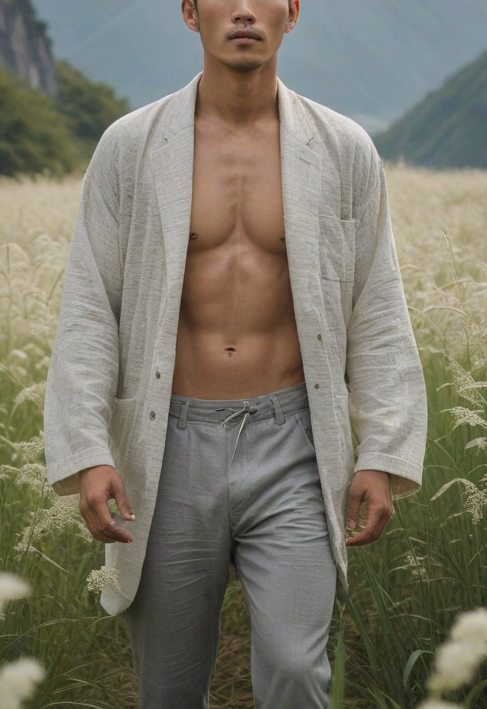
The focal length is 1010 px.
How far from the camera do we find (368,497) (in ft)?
8.57

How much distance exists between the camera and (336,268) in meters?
2.68

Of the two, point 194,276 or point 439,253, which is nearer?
point 194,276

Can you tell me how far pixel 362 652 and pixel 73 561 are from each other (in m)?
1.09

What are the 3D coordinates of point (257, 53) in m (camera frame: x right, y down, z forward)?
(0.04, -0.79, 2.64)

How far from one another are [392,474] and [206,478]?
1.60ft

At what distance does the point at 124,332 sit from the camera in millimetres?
2719

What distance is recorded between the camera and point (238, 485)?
251 centimetres

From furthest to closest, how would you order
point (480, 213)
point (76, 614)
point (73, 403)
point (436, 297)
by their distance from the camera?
point (480, 213)
point (436, 297)
point (76, 614)
point (73, 403)

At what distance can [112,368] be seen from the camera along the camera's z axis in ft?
8.80

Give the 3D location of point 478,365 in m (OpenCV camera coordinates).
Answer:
(0.72, 0.03, 3.12)

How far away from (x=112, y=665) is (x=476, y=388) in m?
1.62

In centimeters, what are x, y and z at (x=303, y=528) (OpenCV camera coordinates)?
(14, 42, 248)

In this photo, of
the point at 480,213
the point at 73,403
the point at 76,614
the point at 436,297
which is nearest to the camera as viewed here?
the point at 73,403

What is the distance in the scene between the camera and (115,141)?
2.72 metres

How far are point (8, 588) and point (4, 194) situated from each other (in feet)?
49.0

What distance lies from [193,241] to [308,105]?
1.75ft

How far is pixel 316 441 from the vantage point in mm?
2568

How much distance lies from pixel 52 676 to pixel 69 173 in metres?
44.8

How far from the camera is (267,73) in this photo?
271 cm

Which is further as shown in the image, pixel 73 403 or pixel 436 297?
pixel 436 297

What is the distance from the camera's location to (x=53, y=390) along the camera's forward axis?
104 inches

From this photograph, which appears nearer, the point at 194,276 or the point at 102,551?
the point at 194,276
